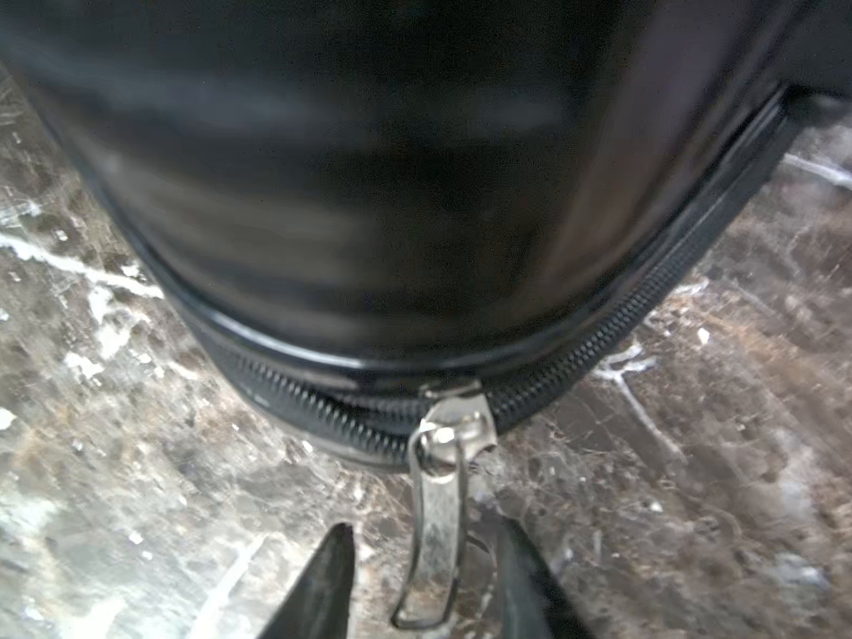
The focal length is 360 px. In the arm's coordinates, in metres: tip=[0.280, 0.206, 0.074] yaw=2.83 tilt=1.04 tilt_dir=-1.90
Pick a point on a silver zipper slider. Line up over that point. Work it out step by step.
Silver zipper slider: pixel (422, 602)
Going straight down, the gripper lands at: (416, 551)
Gap right in the image ≈ 0.002 m
Gap up in the image ≈ -0.015 m
Image right, in the arm's axes = (cos(yaw), sin(yaw)) = (cos(2.83), sin(2.83)) = (-0.952, 0.307)
Image up, in the arm's axes = (-sin(yaw), cos(yaw)) = (-0.307, -0.952)
Move = gap right * image right + gap up * image up = 0.002 * (-0.952, 0.307) + (-0.015) * (-0.307, -0.952) = (0.003, 0.015) m
Target = tip + move = (0.280, 0.206) + (0.003, 0.015) = (0.283, 0.221) m
Distance to move = sqrt(0.003^2 + 0.015^2) = 0.015 m
Lined up already (within 0.02 m)? 0.015 < 0.02, so yes
